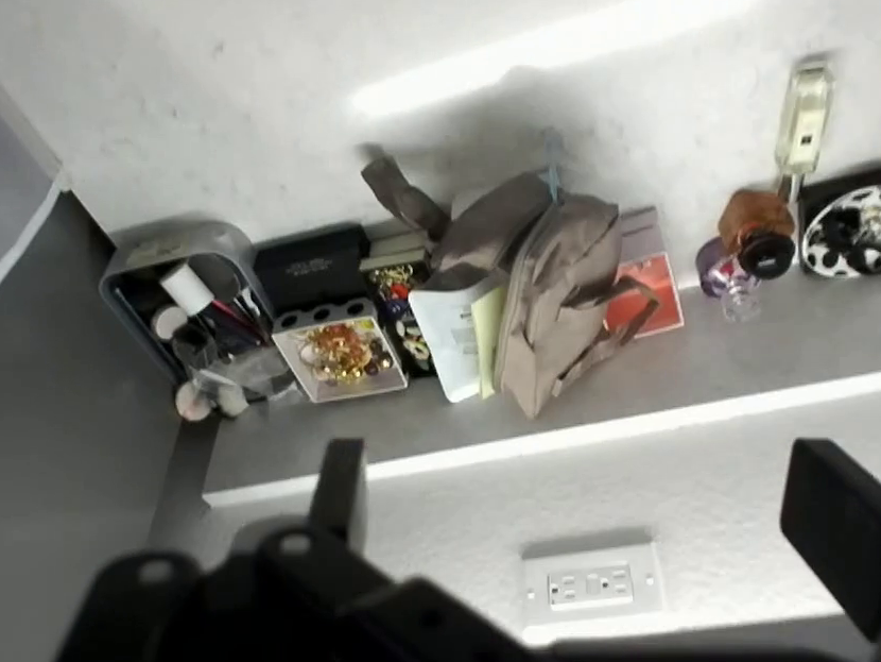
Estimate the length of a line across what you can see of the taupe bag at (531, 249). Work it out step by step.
Actual size ≈ 19.6 cm
Edge pixels: (498, 187), (593, 365)
Apparent size = √((593 − 498)² + (365 − 187)²) = 202 px
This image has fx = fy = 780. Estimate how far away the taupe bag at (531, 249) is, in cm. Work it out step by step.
Depth = focal length × actual size ÷ apparent size = 780 × 19.6 ÷ 202 = 75.7 cm
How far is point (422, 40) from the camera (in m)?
0.653
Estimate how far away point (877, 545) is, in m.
0.128
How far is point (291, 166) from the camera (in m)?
0.748
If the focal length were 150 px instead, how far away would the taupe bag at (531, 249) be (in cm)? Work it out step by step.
Depth = focal length × actual size ÷ apparent size = 150 × 19.6 ÷ 202 = 14.6 cm
